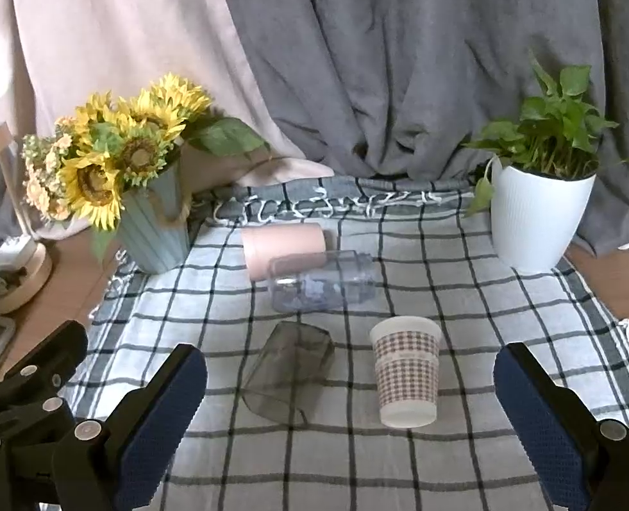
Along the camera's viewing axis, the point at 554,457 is 6.9 centimetres out.
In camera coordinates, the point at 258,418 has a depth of 37.1 centimetres.
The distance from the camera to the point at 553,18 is 36.0 centimetres.
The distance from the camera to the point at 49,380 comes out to 11.4 centimetres.
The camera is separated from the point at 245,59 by 57.6 centimetres.
